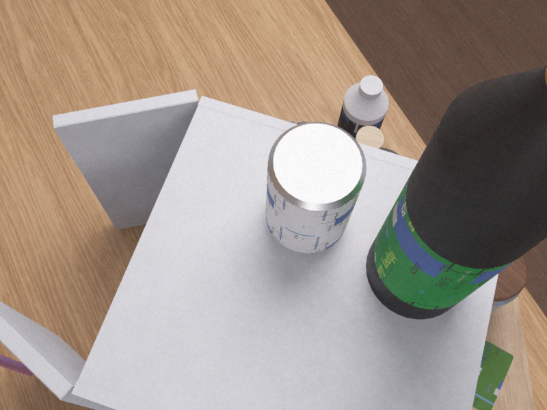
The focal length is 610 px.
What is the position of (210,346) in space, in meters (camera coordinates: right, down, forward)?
(-0.053, 0.118, 0.510)

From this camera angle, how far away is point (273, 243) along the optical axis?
0.545m

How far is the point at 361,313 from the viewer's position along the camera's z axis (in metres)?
0.524

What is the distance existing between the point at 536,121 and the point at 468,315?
287 millimetres

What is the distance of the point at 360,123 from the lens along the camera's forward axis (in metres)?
0.835

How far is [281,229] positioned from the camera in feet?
1.664

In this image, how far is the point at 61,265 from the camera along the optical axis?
833 mm

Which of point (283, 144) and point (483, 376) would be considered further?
point (483, 376)

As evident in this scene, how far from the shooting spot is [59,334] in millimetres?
798

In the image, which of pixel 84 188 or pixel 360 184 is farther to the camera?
pixel 84 188

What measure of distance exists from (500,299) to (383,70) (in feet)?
4.422

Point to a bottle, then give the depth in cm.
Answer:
(364, 106), 81.5 cm

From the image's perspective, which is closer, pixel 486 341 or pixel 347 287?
pixel 347 287

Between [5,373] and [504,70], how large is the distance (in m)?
1.715

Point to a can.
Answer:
[312, 185]

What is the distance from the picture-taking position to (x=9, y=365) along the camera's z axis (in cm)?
64.0

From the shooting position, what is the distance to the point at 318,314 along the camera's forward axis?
522 millimetres

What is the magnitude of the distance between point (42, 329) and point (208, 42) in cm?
51.4

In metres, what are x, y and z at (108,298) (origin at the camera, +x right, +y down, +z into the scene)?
(-0.220, 0.125, 0.817)
